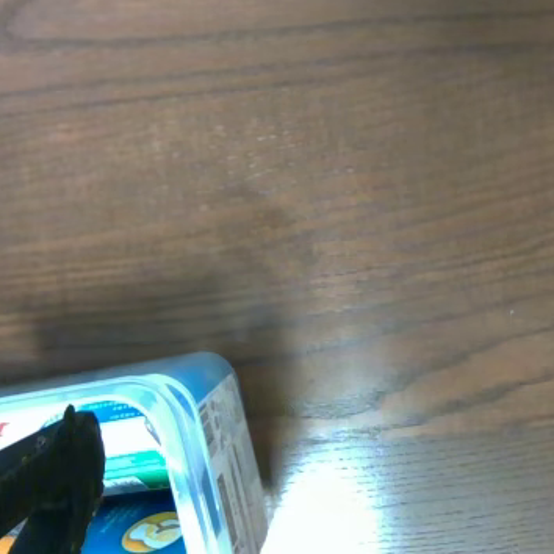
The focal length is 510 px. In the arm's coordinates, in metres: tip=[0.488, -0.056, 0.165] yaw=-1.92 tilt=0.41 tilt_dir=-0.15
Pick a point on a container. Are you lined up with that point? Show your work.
Container: pixel (163, 402)
Spot straight below the gripper: (381, 329)
Gap right in the picture ≈ -0.077 m
Gap up in the picture ≈ -0.016 m
Picture right, in the arm's axes = (cos(yaw), sin(yaw)) = (cos(-1.92), sin(-1.92)) = (-0.342, -0.940)
Picture up, in the arm's axes = (-sin(yaw), cos(yaw)) = (0.940, -0.342)
Move = gap right × picture right + gap up × picture up = -0.077 × (-0.342, -0.940) + (-0.016) × (0.940, -0.342) = (0.011, 0.078) m
New position = tip + move = (0.488, -0.056) + (0.011, 0.078) = (0.499, 0.022) m
Length of the move = √(0.011² + 0.078²) = 0.079 m
Lined up (within 0.02 m)? 0.079 ≥ 0.02, so no
